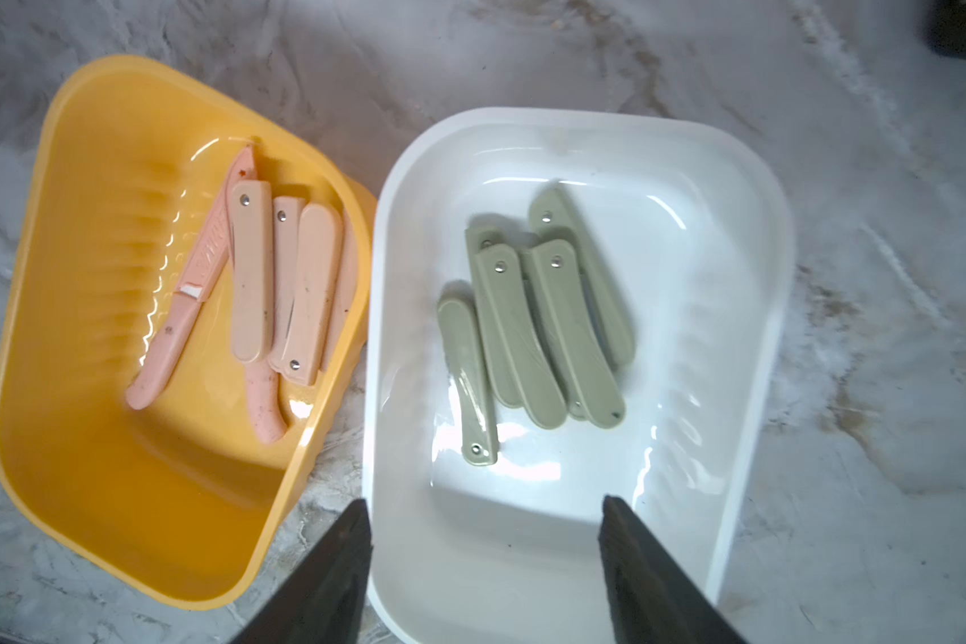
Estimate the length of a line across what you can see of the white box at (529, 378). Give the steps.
Real span ≈ 17.1 cm
Opposite edges: (367, 369), (766, 393)
Span in the image = √((766 - 367)² + (393 - 369)²) = 400 px
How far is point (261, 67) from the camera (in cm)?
22.1
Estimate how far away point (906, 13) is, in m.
0.178
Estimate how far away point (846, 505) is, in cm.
21.9
